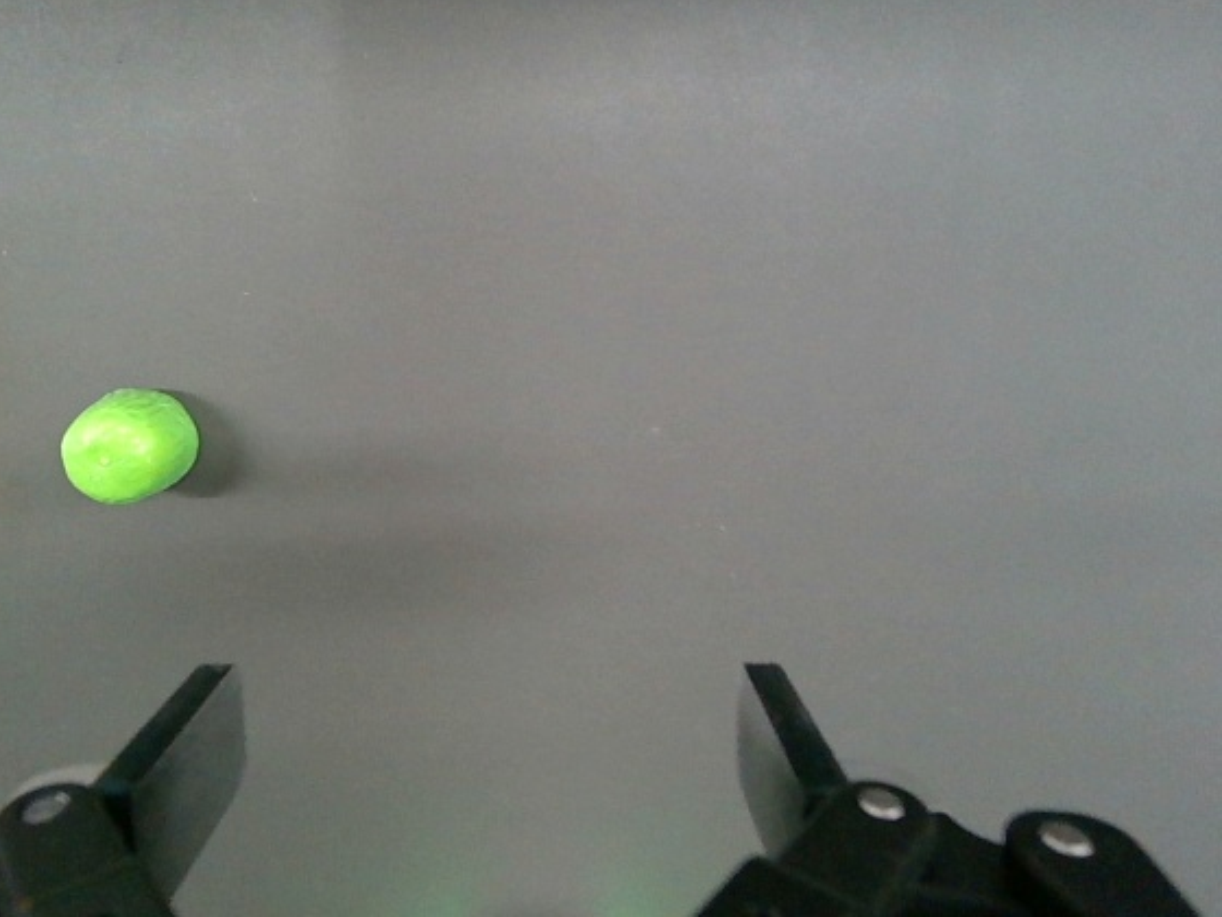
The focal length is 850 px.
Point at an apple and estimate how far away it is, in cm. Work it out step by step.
Location: (132, 446)
Edge pixels: (104, 395), (154, 495)
Apparent size = sqrt((154 - 104)**2 + (495 - 395)**2) = 112 px
Real size ~ 7.2 cm
Depth = focal length * real size / apparent size = 850 * 7.2 / 112 = 54.6 cm
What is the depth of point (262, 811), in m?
0.651
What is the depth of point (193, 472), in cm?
59.3
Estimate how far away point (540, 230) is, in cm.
55.3
